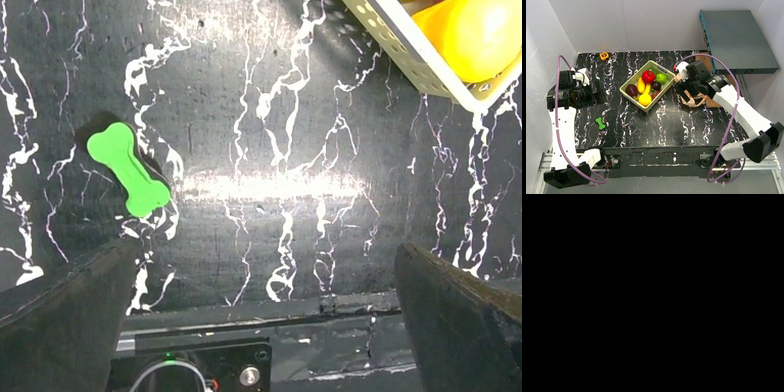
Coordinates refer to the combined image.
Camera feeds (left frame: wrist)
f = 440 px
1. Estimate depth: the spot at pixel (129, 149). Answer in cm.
That's 33.7 centimetres.
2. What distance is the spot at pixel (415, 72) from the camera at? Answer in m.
I'd say 0.375 metres.
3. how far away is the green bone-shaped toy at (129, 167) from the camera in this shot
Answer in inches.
Somewhere near 13.4 inches.
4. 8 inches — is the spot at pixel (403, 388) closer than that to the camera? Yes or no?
No
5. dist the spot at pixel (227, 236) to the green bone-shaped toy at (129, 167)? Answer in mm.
~108 millimetres
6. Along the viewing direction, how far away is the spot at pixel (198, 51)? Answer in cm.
Roughly 35.2 centimetres.
